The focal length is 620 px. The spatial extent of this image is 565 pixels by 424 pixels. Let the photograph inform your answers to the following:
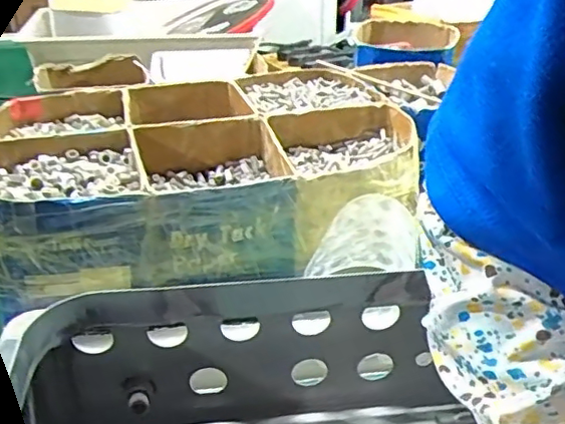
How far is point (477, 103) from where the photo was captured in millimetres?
268

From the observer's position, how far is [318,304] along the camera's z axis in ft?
1.21

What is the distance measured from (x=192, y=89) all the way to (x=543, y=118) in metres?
0.50

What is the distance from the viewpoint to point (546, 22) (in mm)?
222

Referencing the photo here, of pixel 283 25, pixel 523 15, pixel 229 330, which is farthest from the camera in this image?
pixel 283 25

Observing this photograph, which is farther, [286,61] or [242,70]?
[286,61]

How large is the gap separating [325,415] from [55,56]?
0.64 meters

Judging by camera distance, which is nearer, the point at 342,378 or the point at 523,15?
the point at 523,15

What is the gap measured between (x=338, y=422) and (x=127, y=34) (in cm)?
73.8

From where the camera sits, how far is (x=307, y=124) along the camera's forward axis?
606mm

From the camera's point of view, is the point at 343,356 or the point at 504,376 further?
the point at 343,356

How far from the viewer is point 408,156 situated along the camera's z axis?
1.696 ft

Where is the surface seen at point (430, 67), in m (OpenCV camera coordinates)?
(0.180, -0.176, 0.759)

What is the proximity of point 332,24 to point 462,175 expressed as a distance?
0.92 m

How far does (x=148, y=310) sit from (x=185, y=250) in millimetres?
134

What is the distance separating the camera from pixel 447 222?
0.967 feet

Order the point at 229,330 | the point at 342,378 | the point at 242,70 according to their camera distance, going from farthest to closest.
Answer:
the point at 242,70
the point at 342,378
the point at 229,330

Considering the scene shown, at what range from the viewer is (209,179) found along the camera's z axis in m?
0.58

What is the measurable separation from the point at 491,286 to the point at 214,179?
342 mm

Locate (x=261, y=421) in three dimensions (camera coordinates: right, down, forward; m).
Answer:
(-0.015, 0.146, 0.425)

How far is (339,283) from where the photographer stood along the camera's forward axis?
0.36 meters

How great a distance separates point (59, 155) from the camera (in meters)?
0.54

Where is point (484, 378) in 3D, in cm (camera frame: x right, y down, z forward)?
(9.3, 7.7, 28.5)
